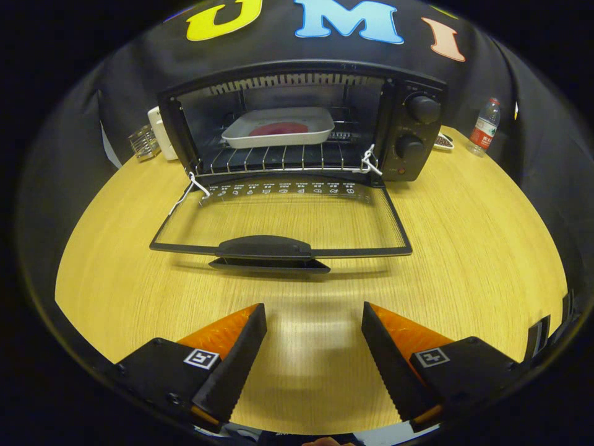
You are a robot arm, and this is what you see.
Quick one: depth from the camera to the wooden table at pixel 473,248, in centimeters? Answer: 18.1
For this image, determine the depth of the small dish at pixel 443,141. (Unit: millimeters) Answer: 376
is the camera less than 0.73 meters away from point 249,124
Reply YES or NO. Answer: YES
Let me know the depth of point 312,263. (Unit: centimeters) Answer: 16.9
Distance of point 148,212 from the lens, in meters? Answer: 0.277
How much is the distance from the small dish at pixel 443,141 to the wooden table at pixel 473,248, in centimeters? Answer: 38.2
